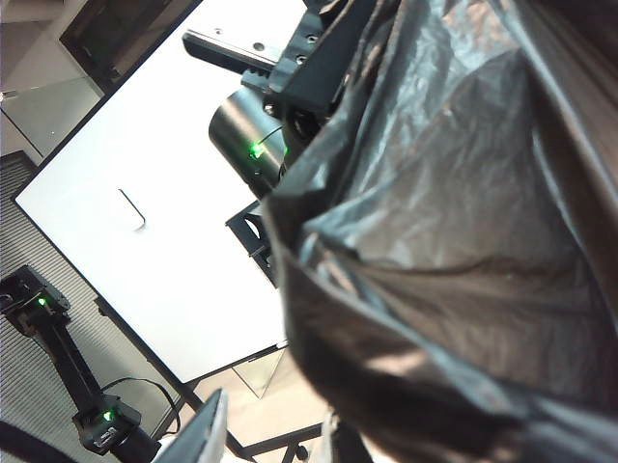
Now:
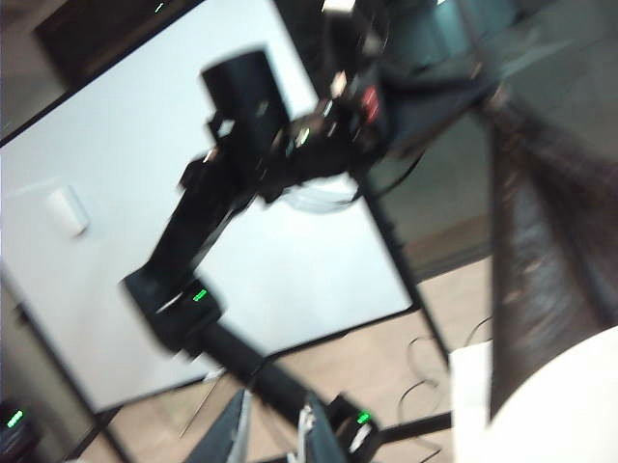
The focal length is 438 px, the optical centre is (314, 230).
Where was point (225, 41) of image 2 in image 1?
[249, 17]
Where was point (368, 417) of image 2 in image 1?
moved
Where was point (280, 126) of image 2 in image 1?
moved
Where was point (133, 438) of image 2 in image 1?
hidden
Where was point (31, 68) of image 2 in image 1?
[67, 71]
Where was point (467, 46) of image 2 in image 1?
out of view
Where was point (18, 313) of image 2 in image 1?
[97, 306]
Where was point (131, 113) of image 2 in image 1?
[169, 105]
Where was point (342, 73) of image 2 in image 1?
moved
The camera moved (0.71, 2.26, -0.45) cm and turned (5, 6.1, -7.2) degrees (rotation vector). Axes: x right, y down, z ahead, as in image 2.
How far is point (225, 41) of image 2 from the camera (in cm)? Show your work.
In image 1: (249, 17)
Lens distortion: small
With the camera's turn undone = (249, 17) rotated by (-5, -6.1, 7.2) degrees = (229, 50)
Parallax in y = 50 - 41 = 9 px, too small to triangulate
Depth by eye: about 100.6 cm
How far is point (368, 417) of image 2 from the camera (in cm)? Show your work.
In image 1: it moved, so can't triangulate
Depth by eye: about 50.7 cm
